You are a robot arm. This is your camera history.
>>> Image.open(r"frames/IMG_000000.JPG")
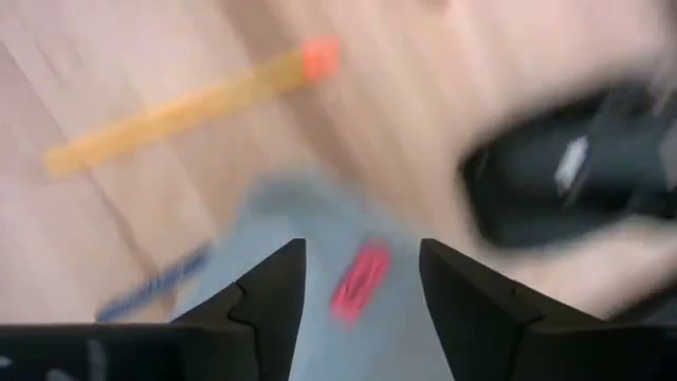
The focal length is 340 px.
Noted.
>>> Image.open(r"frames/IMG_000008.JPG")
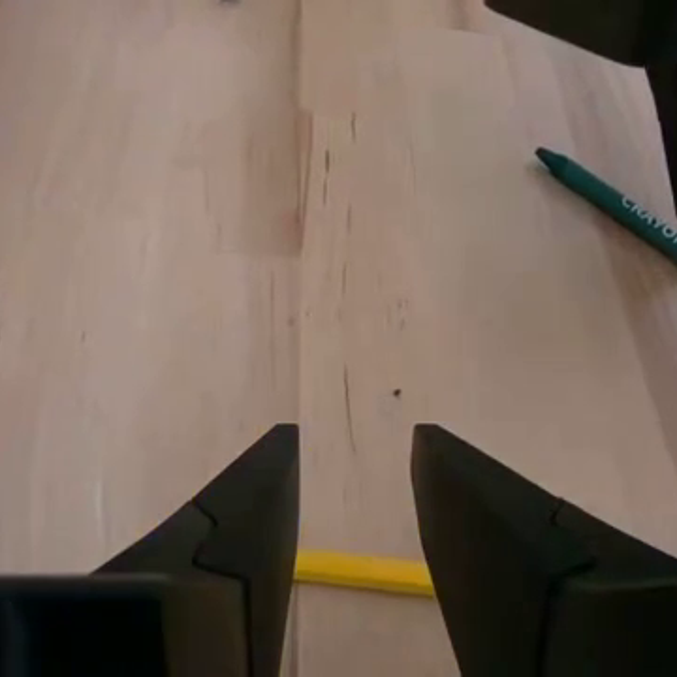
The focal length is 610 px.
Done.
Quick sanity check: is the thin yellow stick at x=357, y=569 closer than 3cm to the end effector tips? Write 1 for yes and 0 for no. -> 0
